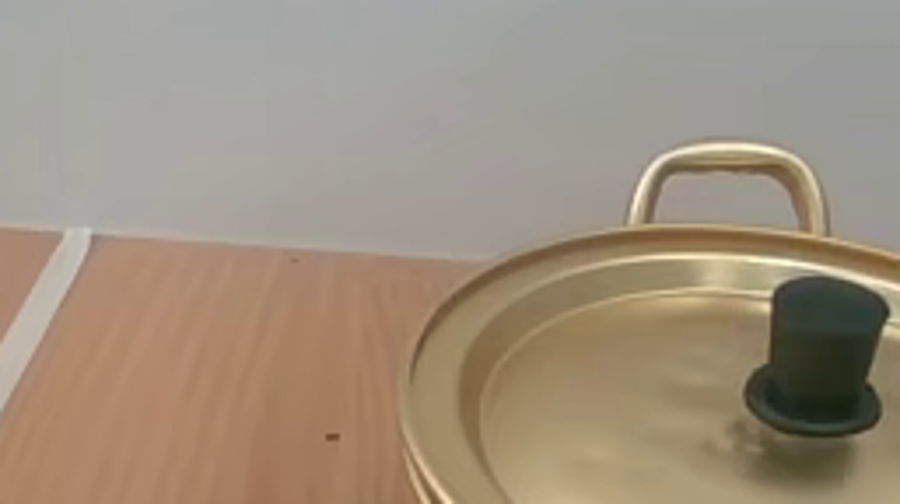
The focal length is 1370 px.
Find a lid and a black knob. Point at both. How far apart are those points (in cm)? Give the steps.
Lid: pixel (772, 460), depth ≈ 27.0 cm
Black knob: pixel (810, 390), depth ≈ 27.2 cm
Gap across the image ≈ 1.6 cm
Depth gap = 27.2 - 27.0 = 0.2 cm
Distance = √(gap across the image² + depth gap²) = √(1.6² + 0.2²) = 1.6 cm
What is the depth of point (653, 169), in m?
0.37
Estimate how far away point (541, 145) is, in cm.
46.8
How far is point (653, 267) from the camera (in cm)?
34.2
